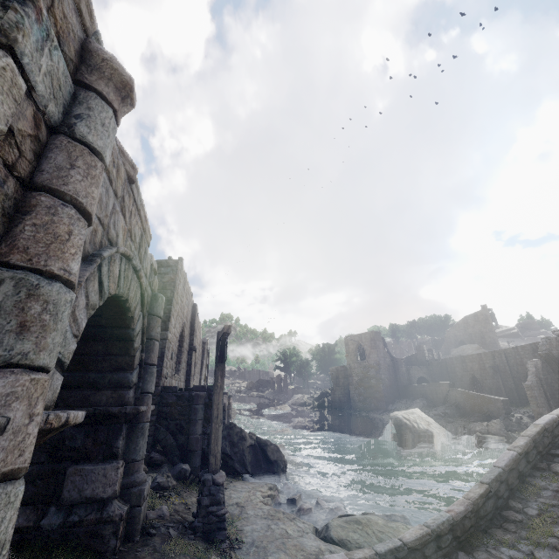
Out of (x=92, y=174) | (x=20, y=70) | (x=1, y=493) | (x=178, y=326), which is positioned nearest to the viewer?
(x=1, y=493)

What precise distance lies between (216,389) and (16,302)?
6612 millimetres

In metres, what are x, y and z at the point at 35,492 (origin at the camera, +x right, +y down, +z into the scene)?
(-4.40, 3.83, 5.04)

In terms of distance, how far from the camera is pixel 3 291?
5.90ft

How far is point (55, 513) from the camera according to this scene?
494cm

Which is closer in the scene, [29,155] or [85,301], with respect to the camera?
[29,155]

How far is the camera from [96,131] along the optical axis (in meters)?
2.61

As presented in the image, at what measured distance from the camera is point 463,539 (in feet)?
22.0

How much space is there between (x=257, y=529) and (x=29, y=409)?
8.53 meters

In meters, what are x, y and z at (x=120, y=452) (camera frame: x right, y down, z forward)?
(-3.24, 3.54, 5.71)

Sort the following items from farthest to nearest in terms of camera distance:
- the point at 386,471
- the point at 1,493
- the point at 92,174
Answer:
the point at 386,471
the point at 92,174
the point at 1,493

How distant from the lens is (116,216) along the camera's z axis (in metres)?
4.15

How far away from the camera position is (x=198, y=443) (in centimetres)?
1029

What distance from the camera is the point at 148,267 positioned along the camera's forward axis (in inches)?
269

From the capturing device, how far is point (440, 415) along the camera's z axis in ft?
102

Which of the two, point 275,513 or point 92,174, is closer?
point 92,174

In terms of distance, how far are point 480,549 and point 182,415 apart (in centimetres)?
945

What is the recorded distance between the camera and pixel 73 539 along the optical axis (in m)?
4.41

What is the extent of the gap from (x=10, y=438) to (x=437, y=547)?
8.88 meters

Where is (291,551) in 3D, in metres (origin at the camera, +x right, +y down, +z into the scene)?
(0.28, 6.38, 6.55)

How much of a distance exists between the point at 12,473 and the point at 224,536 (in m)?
6.72

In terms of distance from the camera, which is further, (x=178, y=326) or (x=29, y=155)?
(x=178, y=326)

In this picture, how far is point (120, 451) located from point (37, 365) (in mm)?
5000
